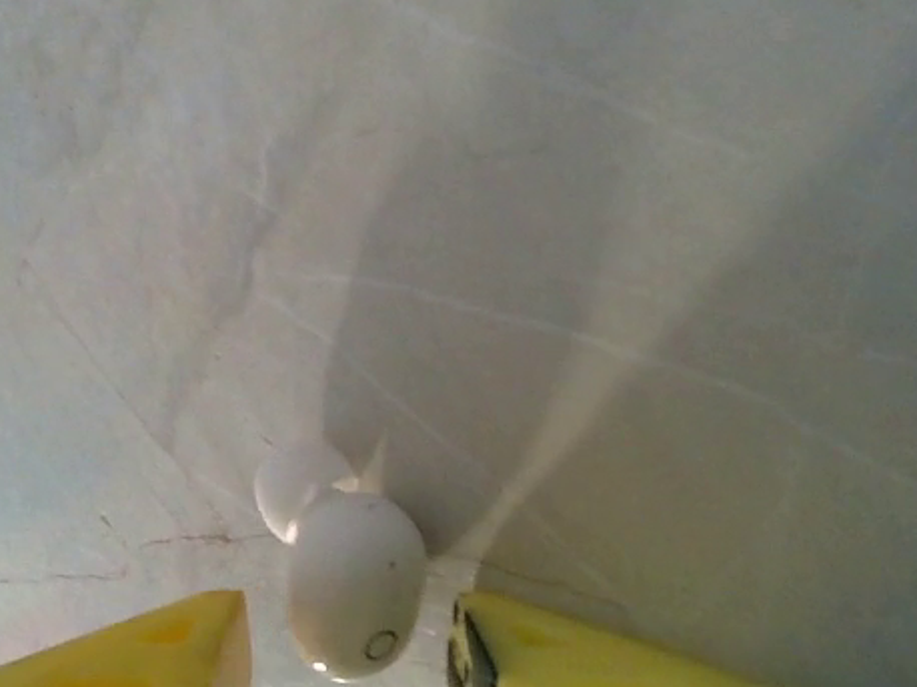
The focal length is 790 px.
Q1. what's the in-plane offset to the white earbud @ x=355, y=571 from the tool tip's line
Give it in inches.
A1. Move 0.0 in left and 0.5 in up.

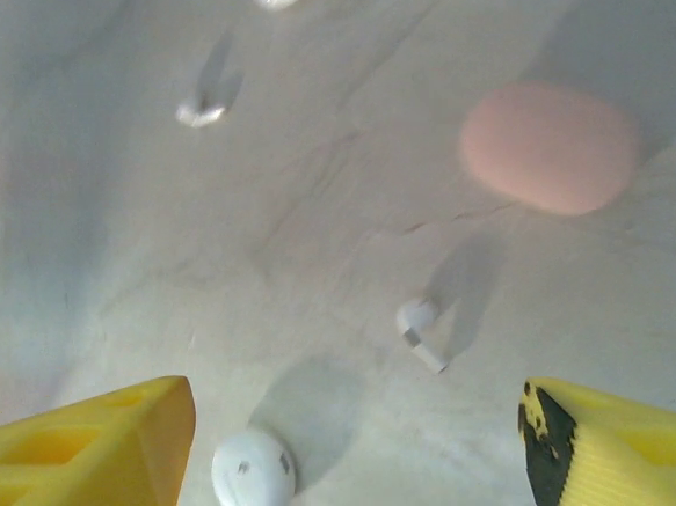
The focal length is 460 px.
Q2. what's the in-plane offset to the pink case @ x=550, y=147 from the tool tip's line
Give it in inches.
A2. Move 2.7 in right and 1.1 in up.

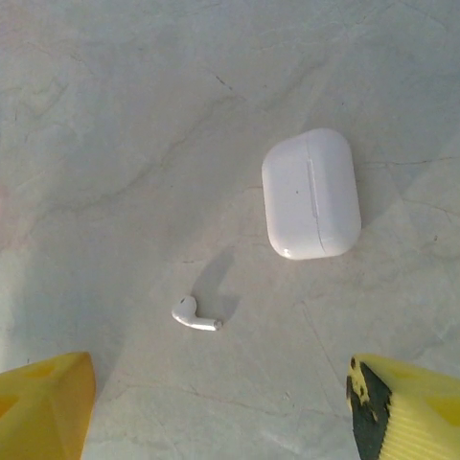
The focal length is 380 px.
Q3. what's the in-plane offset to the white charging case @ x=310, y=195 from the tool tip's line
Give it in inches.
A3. Move 1.6 in right and 0.5 in up.

